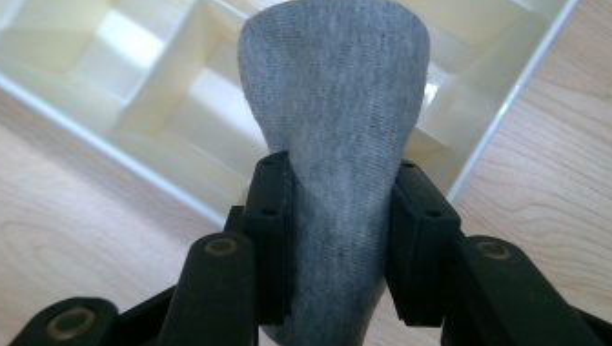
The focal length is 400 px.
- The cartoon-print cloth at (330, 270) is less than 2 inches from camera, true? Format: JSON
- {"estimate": null}
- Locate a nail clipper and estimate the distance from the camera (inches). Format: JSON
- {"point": null, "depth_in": null}
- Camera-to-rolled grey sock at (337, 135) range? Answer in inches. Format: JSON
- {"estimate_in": 3.2}
